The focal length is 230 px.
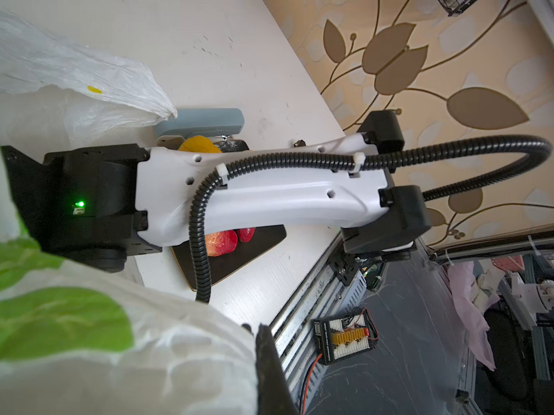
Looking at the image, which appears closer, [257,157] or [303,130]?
[257,157]

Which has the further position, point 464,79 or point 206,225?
point 464,79

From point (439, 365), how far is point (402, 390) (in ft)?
0.613

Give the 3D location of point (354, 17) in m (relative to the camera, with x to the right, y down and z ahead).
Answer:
(0.203, -0.478, 0.642)

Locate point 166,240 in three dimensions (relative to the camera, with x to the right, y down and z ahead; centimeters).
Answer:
(-7.7, 2.2, 15.4)

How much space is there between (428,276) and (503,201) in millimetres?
261

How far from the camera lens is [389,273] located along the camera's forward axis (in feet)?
2.049

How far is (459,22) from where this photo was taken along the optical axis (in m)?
0.536

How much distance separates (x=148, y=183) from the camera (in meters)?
0.148

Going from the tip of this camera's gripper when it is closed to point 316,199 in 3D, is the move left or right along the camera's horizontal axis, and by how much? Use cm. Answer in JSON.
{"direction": "right", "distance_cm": 3.6}

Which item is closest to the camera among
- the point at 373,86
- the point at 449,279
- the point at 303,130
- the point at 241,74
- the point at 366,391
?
the point at 366,391

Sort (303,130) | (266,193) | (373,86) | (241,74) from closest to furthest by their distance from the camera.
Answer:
(266,193) < (241,74) < (303,130) < (373,86)

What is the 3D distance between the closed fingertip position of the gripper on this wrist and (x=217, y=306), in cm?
27.6

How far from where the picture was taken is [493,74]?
21.30 inches

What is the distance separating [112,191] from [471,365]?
98.5cm

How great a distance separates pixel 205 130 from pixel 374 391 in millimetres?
556

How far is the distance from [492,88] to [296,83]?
1.430 ft

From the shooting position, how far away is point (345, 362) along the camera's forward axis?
450mm

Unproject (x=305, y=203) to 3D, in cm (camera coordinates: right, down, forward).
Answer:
(1.9, -0.2, 16.2)

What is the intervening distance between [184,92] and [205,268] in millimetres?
385

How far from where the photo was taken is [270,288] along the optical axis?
1.334 feet

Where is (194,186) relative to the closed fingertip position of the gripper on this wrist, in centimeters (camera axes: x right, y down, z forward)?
(-4.7, -6.4, 5.8)

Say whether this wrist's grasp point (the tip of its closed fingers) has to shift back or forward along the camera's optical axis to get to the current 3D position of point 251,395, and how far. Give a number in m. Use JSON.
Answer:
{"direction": "back", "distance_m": 0.032}

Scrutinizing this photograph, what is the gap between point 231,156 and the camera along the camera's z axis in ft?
0.541

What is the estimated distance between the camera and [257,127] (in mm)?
508

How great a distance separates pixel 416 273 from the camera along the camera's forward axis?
705mm

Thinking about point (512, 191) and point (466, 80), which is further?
point (512, 191)
